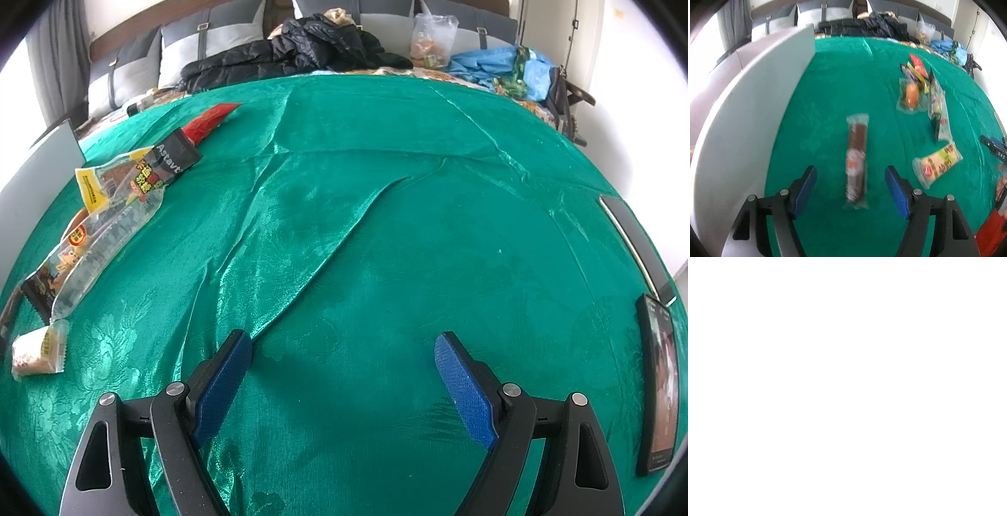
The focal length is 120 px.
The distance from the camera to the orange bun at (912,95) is 18 centimetres.
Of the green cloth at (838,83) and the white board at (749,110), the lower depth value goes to the white board.
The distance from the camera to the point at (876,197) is 12 centimetres.
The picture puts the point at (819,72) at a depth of 23 centimetres.
